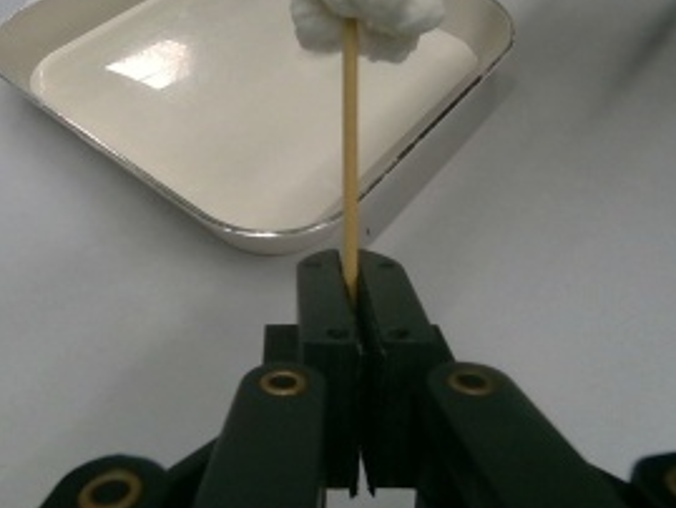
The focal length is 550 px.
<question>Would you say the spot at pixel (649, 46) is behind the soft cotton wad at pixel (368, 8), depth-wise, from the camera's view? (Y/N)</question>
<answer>Y.</answer>
